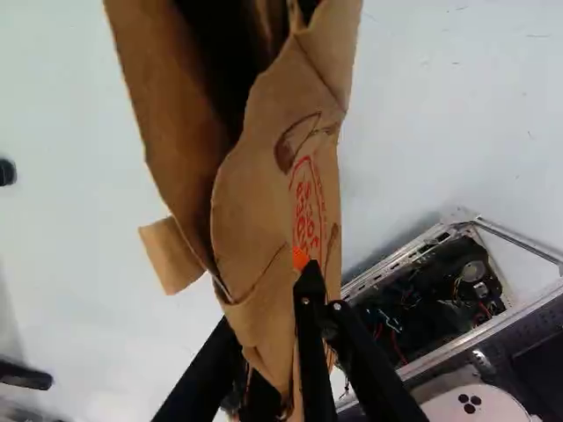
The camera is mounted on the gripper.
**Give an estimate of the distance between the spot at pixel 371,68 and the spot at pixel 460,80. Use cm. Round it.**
21 centimeters

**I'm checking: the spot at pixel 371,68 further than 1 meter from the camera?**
No

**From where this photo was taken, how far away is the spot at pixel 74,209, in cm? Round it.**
56 centimeters

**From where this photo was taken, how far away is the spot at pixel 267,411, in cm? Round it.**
8 centimeters

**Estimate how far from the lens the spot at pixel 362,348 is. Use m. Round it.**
0.10 meters

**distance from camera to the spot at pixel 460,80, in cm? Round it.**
46 centimeters

